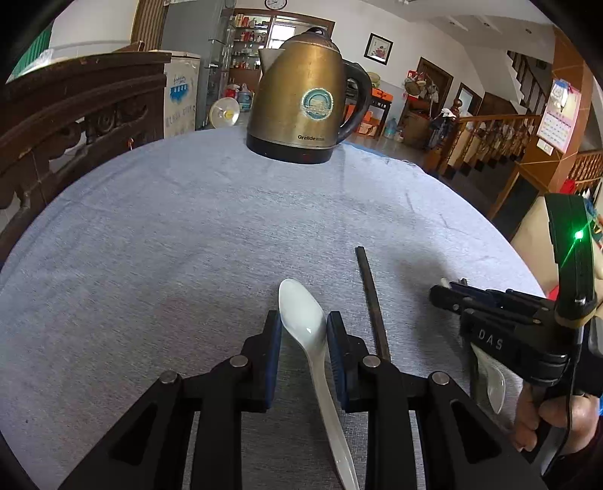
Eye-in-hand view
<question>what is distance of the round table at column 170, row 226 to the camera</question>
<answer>0.187 m</answer>
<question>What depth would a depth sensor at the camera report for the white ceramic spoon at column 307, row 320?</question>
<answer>0.122 m</answer>
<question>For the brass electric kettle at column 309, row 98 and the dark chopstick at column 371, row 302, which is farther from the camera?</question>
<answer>The brass electric kettle</answer>
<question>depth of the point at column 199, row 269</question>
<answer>0.162 m</answer>
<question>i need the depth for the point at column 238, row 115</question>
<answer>1.915 m</answer>
